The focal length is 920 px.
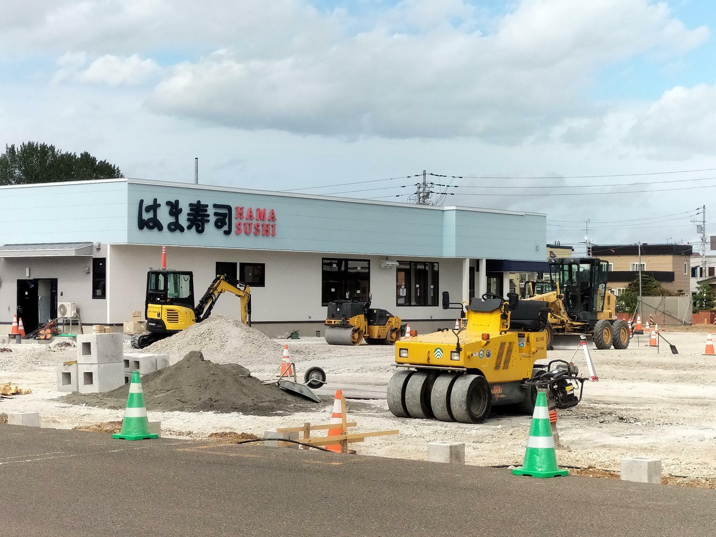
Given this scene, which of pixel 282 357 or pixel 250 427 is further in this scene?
pixel 282 357

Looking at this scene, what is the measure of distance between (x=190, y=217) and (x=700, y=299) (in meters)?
51.4

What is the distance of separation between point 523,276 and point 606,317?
27.7 m

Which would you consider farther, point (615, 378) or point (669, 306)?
point (669, 306)

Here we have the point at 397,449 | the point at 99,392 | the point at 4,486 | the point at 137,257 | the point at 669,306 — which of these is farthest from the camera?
the point at 669,306

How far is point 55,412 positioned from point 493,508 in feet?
36.4

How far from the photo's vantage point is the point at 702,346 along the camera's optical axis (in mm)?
37188

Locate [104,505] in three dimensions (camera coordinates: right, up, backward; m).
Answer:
(-2.17, -2.03, -7.87)

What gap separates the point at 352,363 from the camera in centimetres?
2772

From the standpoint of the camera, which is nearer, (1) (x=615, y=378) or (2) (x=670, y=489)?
(2) (x=670, y=489)

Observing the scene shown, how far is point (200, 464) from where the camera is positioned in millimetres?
9992

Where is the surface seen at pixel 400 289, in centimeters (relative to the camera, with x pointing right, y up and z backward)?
(216, -105, -4666)

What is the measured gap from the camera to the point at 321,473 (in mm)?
9469

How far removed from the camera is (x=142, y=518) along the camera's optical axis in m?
7.40

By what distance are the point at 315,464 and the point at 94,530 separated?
3.41 meters

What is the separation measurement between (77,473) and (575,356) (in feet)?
73.2

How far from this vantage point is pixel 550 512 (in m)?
7.61

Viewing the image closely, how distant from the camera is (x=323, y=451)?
11.3 m

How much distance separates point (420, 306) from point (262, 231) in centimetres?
1125

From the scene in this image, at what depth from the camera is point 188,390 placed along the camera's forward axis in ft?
57.0

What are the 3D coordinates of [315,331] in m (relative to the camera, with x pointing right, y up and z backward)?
(-1.98, -2.95, -42.78)

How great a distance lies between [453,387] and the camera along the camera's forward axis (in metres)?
15.0

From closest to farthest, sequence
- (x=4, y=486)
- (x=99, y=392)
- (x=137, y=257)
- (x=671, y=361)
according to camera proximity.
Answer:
1. (x=4, y=486)
2. (x=99, y=392)
3. (x=671, y=361)
4. (x=137, y=257)
